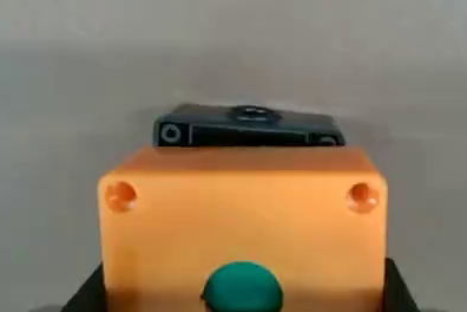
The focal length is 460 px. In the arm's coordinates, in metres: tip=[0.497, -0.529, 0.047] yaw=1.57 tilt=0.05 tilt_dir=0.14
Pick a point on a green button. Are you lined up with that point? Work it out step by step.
Green button: pixel (243, 292)
Spot straight below the gripper: (252, 268)
Gap right in the picture: about -0.001 m
Gap up in the picture: about 0.008 m (as if seen from straight overhead; perspective puts the point's pixel below the landing spot)
Picture right, in the arm's axes = (cos(yaw), sin(yaw)) = (cos(1.57), sin(1.57)) = (0.001, 1.000)
Picture up, in the arm's axes = (-sin(yaw), cos(yaw)) = (-1.000, 0.001)
Move = gap right * picture right + gap up * picture up = -0.001 * (0.001, 1.000) + 0.008 * (-1.000, 0.001) = (-0.008, -0.001) m
Goal = tip + move = (0.497, -0.529) + (-0.008, -0.001) = (0.489, -0.530) m
Length of the move = sqrt((-0.008)^2 + (-0.001)^2) = 0.008 m
Lined up (within 0.02 m)? 0.008 < 0.02, so yes
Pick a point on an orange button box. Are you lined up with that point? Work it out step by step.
Orange button box: pixel (243, 232)
Spot straight below the gripper: (252, 268)
Gap right in the picture: about 0.000 m
Gap up in the picture: about 0.026 m
Picture right, in the arm's axes = (cos(yaw), sin(yaw)) = (cos(1.57), sin(1.57)) = (0.001, 1.000)
Picture up, in the arm's axes = (-sin(yaw), cos(yaw)) = (-1.000, 0.001)
Move = gap right * picture right + gap up * picture up = 0.000 * (0.001, 1.000) + 0.026 * (-1.000, 0.001) = (-0.026, 0.000) m
Goal = tip + move = (0.497, -0.529) + (-0.026, 0.000) = (0.471, -0.529) m
Length of the move = sqrt((-0.026)^2 + 0.000^2) = 0.026 m
Lined up (within 0.02 m)? 0.026 >= 0.02, so no
